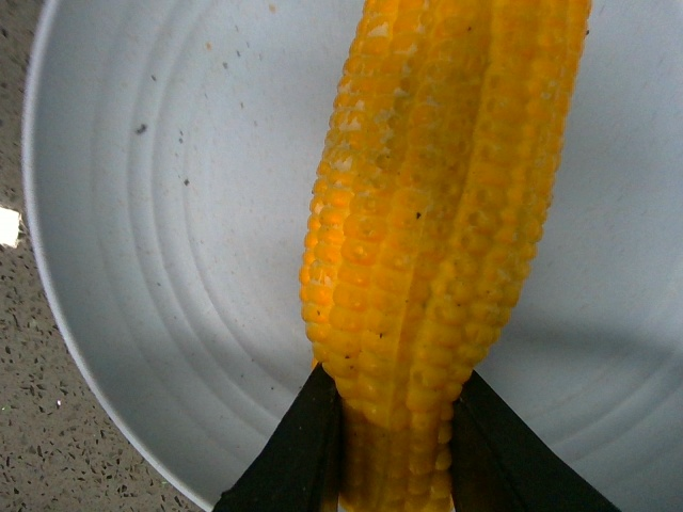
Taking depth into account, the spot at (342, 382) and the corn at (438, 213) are 3.6 cm apart.
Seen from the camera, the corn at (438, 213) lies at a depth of 7.3 cm.
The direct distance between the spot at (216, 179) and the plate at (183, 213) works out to 1.5 cm.
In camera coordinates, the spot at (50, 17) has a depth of 10.1 cm.
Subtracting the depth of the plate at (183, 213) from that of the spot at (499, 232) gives -5.6 cm.
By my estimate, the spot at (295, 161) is 13.1 cm from the camera.
